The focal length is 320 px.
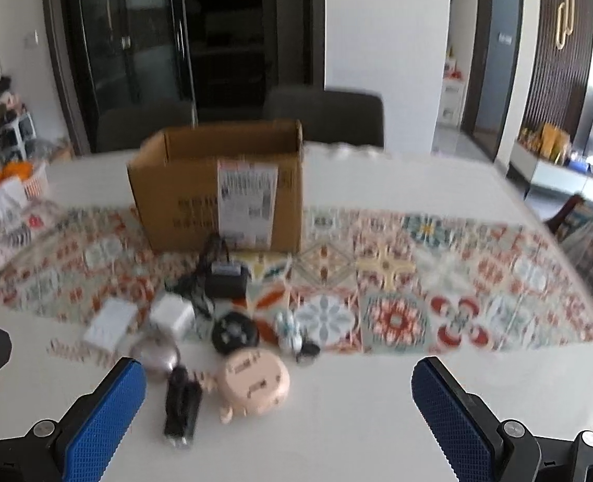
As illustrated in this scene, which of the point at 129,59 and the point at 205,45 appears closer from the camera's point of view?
the point at 129,59

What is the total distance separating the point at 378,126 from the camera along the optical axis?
91.1 centimetres

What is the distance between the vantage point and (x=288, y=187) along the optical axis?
0.403 m

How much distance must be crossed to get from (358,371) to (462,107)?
3898mm

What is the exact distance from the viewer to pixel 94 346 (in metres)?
0.336

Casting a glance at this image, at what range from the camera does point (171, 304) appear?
36.1 centimetres

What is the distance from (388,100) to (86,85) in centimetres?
175.9

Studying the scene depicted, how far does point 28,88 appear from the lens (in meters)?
1.363

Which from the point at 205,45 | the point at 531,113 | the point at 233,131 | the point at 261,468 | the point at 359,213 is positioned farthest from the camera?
the point at 205,45

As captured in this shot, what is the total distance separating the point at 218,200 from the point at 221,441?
0.959ft

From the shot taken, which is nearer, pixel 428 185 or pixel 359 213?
pixel 359 213

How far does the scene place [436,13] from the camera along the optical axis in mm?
1152

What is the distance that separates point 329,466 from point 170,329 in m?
0.227

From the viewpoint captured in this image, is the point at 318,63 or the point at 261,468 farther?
the point at 318,63

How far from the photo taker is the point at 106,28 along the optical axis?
131.3 cm

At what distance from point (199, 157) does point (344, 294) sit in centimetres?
34.0

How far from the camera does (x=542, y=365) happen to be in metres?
0.313

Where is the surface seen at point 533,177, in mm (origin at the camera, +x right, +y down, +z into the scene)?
(1852, -535, 1984)

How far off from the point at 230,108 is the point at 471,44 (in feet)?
9.540

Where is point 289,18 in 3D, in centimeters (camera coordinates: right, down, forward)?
(-1.7, -119.1, 141.8)

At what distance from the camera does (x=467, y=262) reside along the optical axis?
1.533ft

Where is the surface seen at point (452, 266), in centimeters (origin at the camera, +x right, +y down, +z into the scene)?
(24.4, 3.6, 45.8)

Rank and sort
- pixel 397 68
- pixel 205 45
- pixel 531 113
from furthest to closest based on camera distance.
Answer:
1. pixel 205 45
2. pixel 531 113
3. pixel 397 68
